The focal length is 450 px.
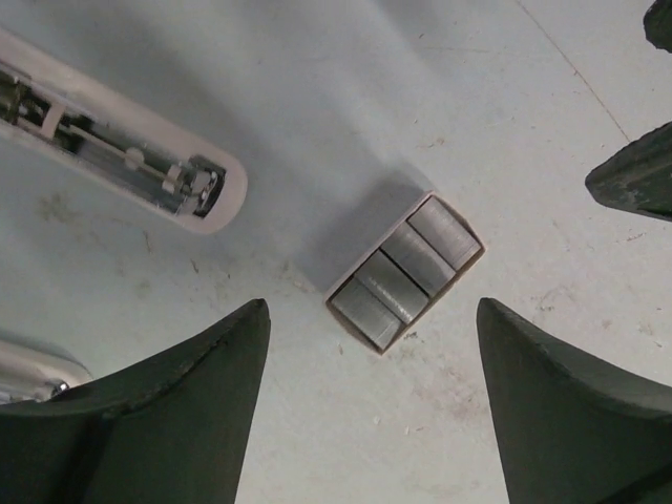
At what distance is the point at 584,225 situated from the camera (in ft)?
0.54

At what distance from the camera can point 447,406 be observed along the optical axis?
178 millimetres

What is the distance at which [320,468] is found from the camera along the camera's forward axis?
183 millimetres

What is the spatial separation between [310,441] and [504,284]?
9.9 centimetres

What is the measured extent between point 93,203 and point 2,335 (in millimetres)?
61

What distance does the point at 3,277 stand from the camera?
17.5cm

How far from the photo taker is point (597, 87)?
0.16 metres

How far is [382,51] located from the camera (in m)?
0.16

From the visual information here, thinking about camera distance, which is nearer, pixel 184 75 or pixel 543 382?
pixel 543 382

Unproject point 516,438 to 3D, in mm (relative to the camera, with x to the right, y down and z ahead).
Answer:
(43, 45, 104)

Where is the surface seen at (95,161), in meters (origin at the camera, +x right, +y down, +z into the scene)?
(-0.070, -0.027, 0.138)

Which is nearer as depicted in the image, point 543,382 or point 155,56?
point 543,382

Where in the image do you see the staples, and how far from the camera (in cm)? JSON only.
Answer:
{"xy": [404, 273], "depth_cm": 15.7}

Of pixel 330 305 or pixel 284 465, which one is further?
pixel 284 465

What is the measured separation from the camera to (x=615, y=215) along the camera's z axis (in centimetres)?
16.4

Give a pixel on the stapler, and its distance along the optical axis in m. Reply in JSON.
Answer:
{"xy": [90, 138], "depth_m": 0.137}

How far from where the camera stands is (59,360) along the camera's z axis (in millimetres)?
176

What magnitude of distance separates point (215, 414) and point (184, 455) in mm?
16

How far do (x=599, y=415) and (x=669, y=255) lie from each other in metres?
0.14
